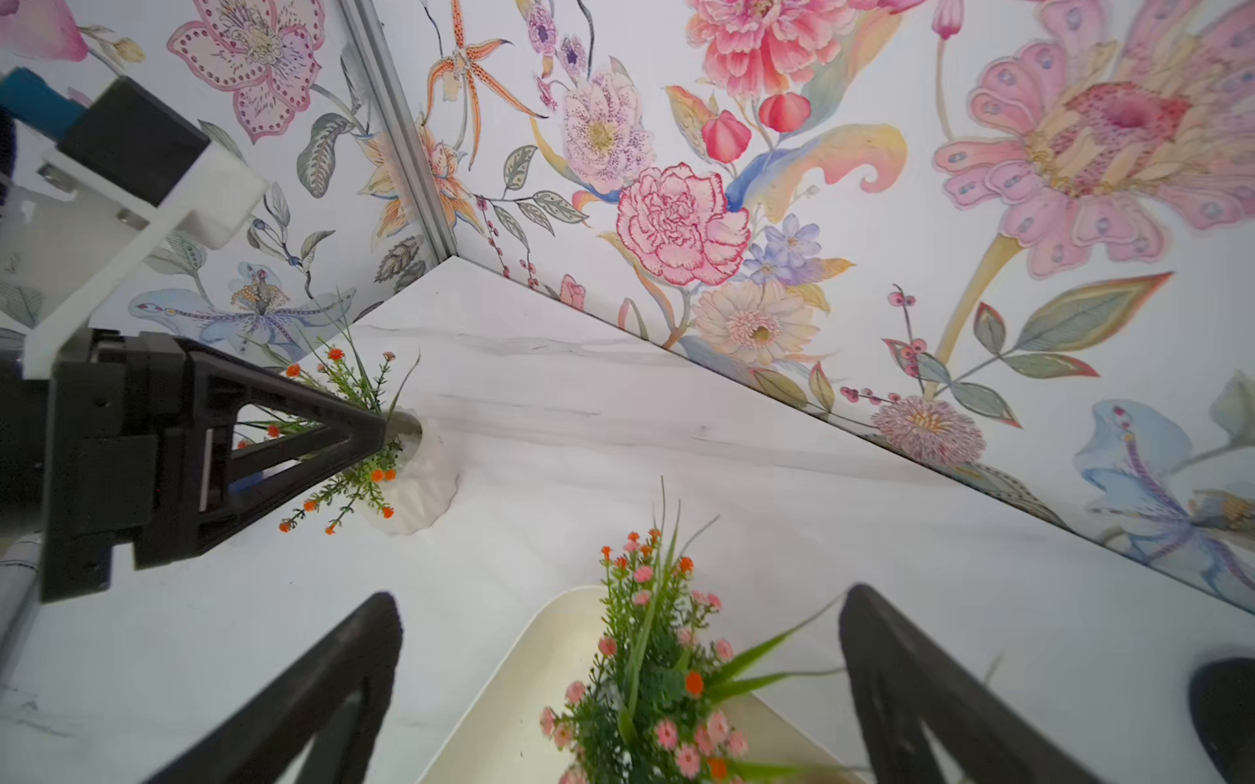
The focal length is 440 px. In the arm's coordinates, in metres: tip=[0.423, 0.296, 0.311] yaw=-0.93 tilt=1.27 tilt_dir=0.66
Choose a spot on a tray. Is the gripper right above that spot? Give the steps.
Tray: pixel (534, 656)
Spot straight below the gripper: (634, 754)
Error right in the image ≈ -0.073 m
Error up in the image ≈ 0.064 m
Image right, in the arm's axes = (cos(yaw), sin(yaw)) = (cos(-0.93), sin(-0.93)) = (0.598, -0.802)
Image up, in the arm's axes = (-sin(yaw), cos(yaw)) = (0.802, 0.598)
Move = error right · image right + error up · image up = -0.073 · (0.598, -0.802) + 0.064 · (0.802, 0.598) = (0.008, 0.097) m
New position = tip + move = (0.423, 0.296) + (0.008, 0.097) = (0.431, 0.393) m
Length of the move = √(0.008² + 0.097²) = 0.097 m
Lined up (within 0.02 m)? 0.097 ≥ 0.02, so no
